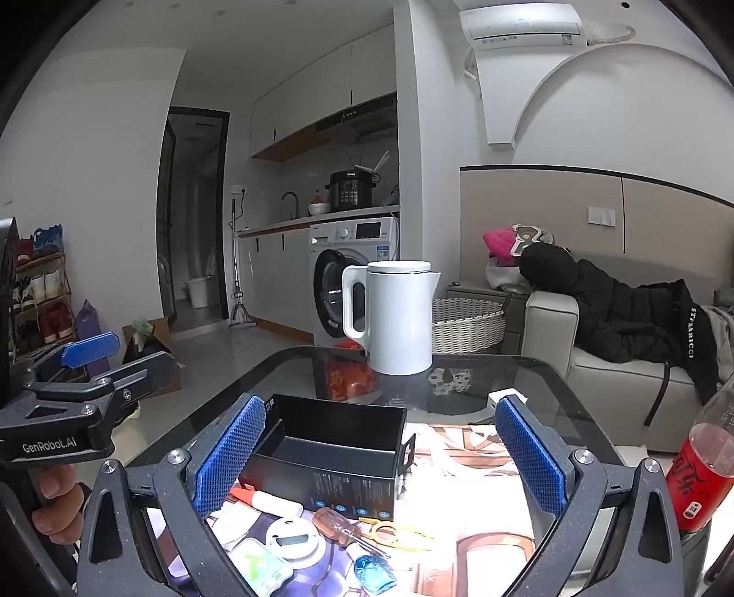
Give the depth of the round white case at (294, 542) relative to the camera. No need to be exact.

roughly 19 centimeters

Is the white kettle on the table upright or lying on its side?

The white kettle is standing upright.

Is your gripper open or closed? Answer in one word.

Open

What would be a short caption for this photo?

Gripper over a cluttered living-room table

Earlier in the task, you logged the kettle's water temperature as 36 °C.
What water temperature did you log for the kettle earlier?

I logged the kettle's water temperature as 36 °C.

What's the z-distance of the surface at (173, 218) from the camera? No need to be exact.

roughly 249 centimeters

